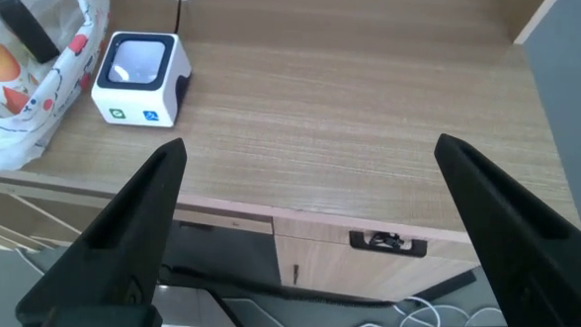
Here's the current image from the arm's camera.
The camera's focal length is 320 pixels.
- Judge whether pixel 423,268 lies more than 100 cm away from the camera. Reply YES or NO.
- NO
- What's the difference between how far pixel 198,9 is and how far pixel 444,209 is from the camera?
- 17.0 cm
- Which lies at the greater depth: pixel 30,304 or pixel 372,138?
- pixel 372,138
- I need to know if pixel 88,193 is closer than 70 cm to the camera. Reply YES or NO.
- YES
